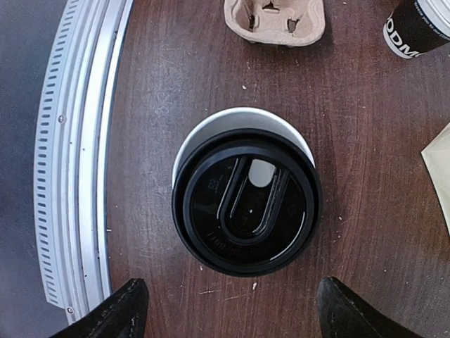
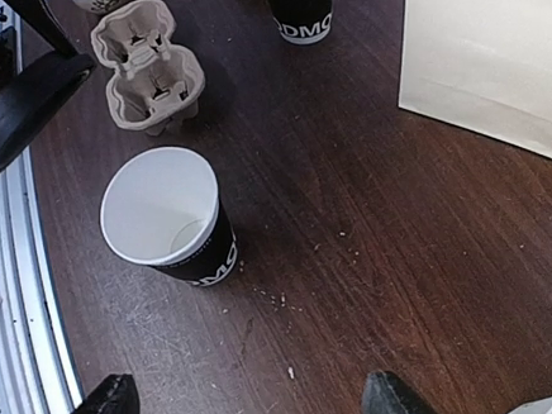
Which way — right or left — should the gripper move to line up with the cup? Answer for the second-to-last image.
right
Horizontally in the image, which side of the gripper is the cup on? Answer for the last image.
left
